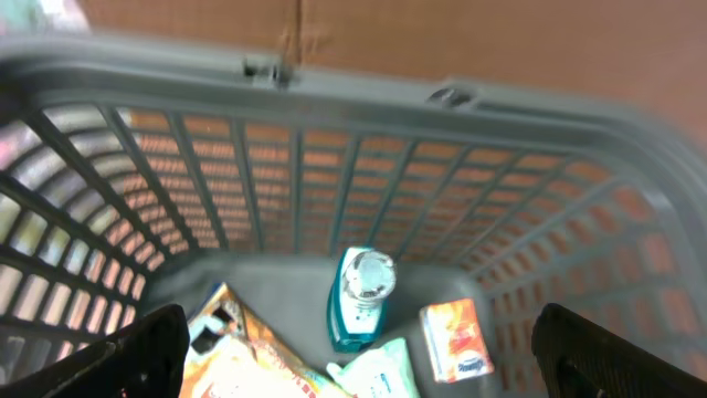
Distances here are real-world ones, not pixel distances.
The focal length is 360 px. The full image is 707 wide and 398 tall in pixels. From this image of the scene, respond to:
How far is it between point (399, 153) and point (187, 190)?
0.168 metres

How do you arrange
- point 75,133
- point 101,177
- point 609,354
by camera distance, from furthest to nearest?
1. point 101,177
2. point 75,133
3. point 609,354

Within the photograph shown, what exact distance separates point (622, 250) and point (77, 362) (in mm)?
293

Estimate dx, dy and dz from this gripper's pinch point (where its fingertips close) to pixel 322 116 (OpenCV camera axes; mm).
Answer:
(-19, -82, 115)

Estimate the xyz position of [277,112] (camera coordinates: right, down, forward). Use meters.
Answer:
(-0.045, -0.051, 0.207)

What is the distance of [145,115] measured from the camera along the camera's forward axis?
0.209 metres

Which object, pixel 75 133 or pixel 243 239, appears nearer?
pixel 75 133

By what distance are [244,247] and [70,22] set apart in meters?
0.256

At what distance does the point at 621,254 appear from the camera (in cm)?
24.4

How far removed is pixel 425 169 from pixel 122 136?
0.199 m

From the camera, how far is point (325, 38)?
0.318m

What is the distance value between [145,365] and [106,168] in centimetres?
21.5

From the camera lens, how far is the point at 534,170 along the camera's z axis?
0.252 meters

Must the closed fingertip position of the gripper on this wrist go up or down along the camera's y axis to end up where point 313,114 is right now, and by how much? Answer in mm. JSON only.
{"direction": "up", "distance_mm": 83}

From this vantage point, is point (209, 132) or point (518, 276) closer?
point (209, 132)

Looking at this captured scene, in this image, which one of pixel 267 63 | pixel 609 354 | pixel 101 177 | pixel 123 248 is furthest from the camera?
pixel 123 248

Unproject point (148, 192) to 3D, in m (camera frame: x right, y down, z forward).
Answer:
(-0.162, -0.005, 0.279)

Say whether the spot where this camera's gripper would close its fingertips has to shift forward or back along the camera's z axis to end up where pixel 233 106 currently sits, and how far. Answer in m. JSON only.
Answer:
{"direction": "forward", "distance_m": 0.109}

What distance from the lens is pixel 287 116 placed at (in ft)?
0.691

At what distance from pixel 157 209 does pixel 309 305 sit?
176 mm

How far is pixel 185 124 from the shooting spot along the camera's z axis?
215 mm

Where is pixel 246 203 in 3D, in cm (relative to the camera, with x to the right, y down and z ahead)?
(-9.1, 0.3, 29.9)

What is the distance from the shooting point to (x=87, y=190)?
0.248m

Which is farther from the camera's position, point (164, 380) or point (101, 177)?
point (101, 177)

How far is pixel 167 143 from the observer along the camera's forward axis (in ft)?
0.757

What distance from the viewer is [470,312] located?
0.375m

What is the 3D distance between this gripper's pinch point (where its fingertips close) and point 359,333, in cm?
23.1
